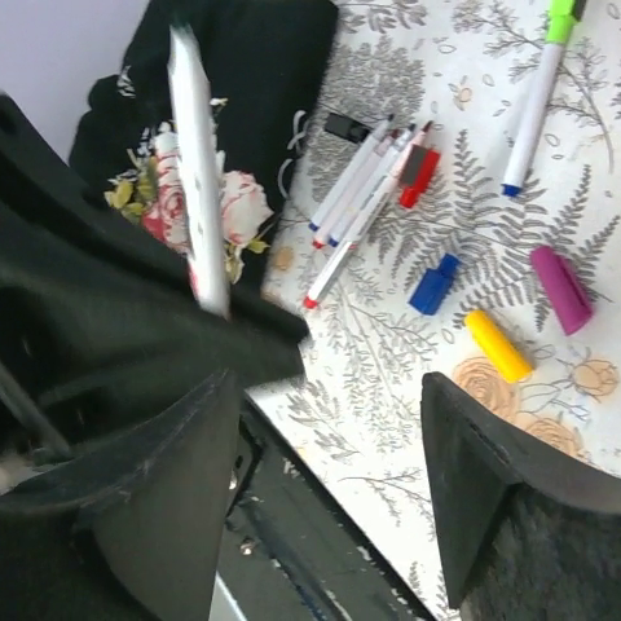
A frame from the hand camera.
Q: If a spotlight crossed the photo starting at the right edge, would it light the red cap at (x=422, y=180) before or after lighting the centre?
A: before
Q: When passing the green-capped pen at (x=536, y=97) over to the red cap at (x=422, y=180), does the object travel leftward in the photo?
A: yes
